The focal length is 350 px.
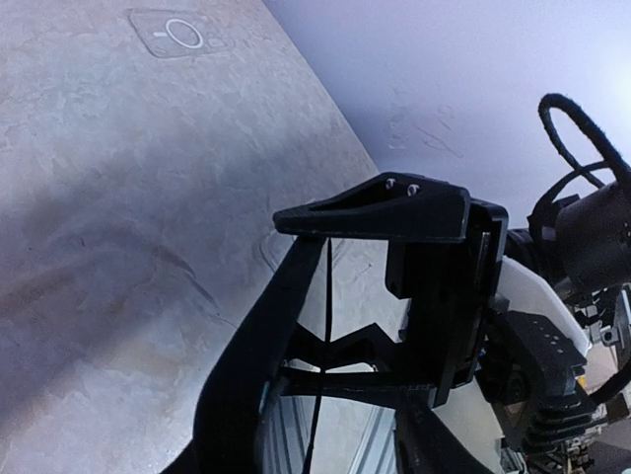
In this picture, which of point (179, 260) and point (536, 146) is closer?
point (179, 260)

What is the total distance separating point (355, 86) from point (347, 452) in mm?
651

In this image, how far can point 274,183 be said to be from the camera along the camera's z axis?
0.380m

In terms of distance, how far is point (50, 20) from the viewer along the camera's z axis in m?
0.207

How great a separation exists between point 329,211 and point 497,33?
63.3cm

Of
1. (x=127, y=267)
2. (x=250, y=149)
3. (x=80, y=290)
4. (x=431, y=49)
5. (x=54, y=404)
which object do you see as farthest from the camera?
(x=431, y=49)

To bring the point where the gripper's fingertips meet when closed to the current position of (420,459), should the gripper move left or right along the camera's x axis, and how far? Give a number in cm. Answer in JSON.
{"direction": "right", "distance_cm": 2.3}

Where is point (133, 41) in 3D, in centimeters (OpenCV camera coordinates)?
(-18.7, -19.9, 28.3)

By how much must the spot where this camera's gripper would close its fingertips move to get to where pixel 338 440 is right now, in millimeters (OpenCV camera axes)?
(20, 143, 199)

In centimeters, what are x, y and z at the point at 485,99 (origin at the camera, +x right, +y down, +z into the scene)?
(33.0, -27.0, 59.1)

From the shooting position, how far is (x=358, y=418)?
1.075 feet

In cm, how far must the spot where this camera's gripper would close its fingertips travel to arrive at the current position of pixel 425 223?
8.3

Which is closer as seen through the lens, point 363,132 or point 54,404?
point 54,404

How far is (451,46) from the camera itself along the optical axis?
22.42 inches

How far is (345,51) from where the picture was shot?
0.649m

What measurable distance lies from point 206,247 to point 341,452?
22.8 cm

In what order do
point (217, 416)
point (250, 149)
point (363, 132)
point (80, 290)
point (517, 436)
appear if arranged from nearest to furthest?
point (217, 416)
point (517, 436)
point (80, 290)
point (250, 149)
point (363, 132)

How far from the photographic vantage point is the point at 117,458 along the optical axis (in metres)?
0.151

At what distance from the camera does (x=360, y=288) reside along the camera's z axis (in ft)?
1.420

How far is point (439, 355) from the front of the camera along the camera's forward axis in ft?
0.536

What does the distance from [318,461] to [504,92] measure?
2.208 ft

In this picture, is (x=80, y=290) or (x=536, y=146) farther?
(x=536, y=146)

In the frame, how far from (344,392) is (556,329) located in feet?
0.336

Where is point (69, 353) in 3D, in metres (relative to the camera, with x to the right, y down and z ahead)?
(-0.142, 0.066, 0.158)

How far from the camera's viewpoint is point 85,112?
219mm

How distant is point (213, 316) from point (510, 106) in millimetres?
643

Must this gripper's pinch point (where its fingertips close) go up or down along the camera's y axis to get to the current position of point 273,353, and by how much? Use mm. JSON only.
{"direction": "up", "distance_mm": 25}
